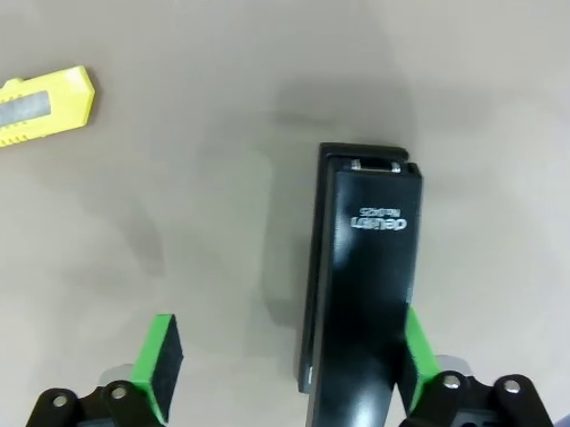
1. Camera distance of the spot at pixel x=109, y=63, in millimetres? A rough figure will do.
136 millimetres.
2. Compared with the spot at pixel x=407, y=146, is the spot at pixel x=568, y=374 farther from the camera? True or false?
true
3. depth check: the spot at pixel x=406, y=197 beyond the spot at pixel x=167, y=127? True or false?
false
